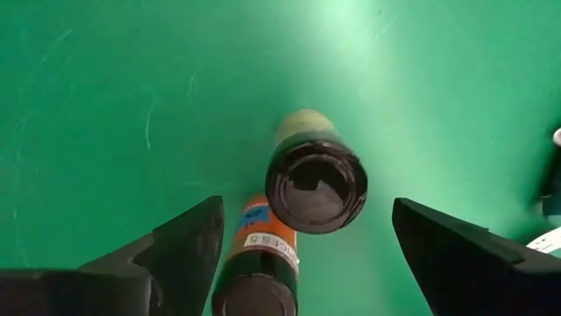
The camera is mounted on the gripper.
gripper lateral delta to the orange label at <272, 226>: left 17 mm
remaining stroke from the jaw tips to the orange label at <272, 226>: 50 mm
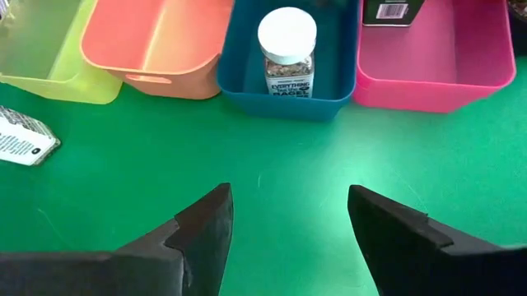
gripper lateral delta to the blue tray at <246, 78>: left 34 mm
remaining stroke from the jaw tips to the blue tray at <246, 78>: 235 mm
